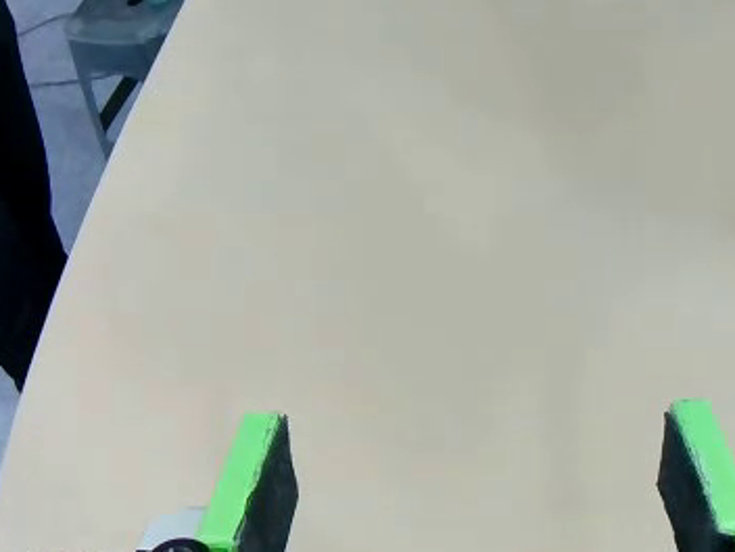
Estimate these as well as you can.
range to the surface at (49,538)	16.1 in
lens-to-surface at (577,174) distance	19.4 in
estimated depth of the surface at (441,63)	22.1 in
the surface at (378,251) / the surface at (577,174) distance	5.7 in
